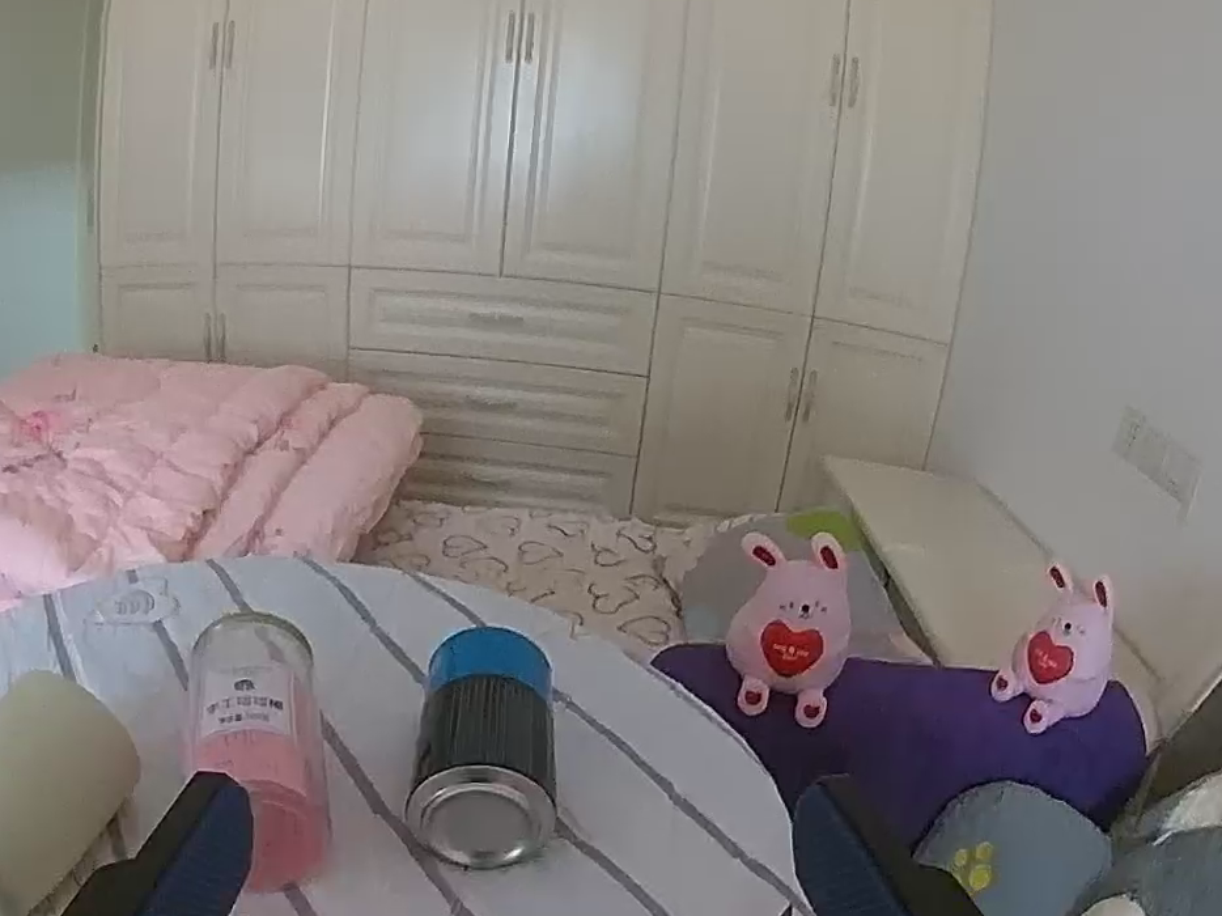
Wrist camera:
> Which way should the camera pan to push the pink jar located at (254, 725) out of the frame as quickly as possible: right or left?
right
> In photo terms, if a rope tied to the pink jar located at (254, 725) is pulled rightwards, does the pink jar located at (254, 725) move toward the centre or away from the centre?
toward the centre
